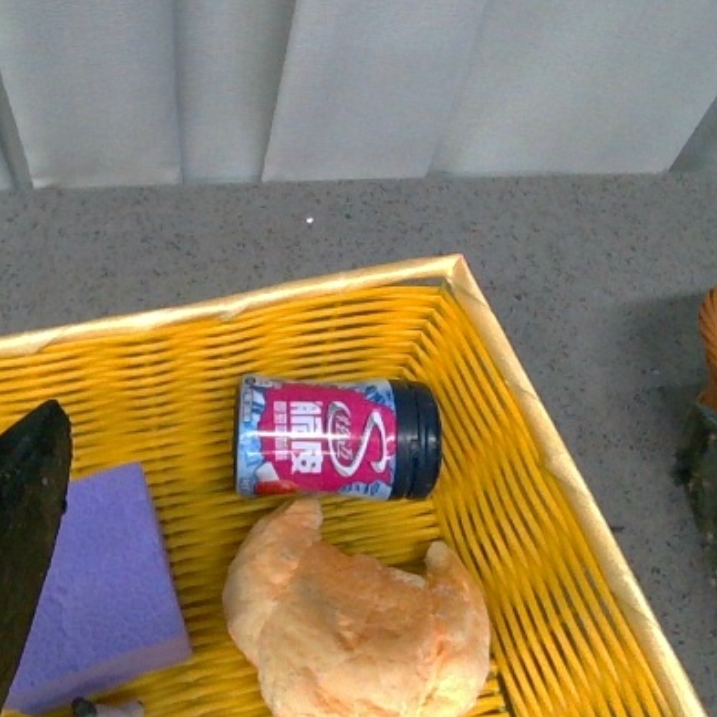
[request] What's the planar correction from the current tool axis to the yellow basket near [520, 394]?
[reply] Right: 7.6 centimetres, then down: 10.9 centimetres.
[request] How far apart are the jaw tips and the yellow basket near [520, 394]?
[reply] 19.9 centimetres.
